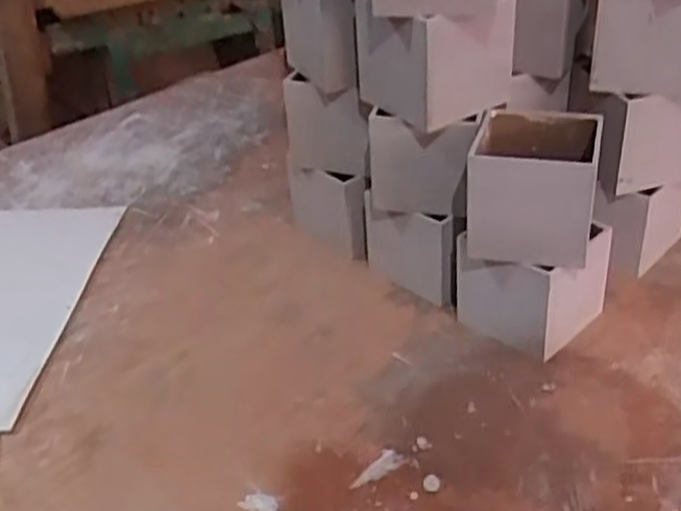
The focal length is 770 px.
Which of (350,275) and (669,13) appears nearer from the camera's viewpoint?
(669,13)

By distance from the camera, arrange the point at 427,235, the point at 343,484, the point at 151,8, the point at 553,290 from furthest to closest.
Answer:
1. the point at 151,8
2. the point at 427,235
3. the point at 553,290
4. the point at 343,484

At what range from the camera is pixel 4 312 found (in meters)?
0.86

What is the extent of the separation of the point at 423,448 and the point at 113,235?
55.0 cm

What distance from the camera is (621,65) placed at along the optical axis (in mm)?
728

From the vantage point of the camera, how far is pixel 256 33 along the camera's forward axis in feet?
7.15

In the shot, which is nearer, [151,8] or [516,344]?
[516,344]

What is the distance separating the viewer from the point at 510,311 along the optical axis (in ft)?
2.52

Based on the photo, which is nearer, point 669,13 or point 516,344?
point 669,13

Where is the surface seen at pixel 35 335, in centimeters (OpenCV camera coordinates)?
(-32.5, 8.5, 83.5)

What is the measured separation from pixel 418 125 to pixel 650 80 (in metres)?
0.23

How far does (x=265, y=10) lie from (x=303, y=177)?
131.2cm

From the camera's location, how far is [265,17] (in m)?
2.07

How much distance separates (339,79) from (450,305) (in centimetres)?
31.9

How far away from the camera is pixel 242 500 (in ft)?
2.14

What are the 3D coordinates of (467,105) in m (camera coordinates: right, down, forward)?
(0.131, -0.154, 0.788)

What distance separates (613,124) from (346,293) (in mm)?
335

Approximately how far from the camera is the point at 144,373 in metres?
0.79

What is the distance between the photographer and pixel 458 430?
69.1 cm

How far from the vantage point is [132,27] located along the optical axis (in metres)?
2.00

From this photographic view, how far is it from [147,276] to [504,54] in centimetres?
48.6

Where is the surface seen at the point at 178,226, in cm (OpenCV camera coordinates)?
(-21.2, -3.8, 101.8)

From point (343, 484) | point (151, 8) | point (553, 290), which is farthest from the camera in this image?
point (151, 8)
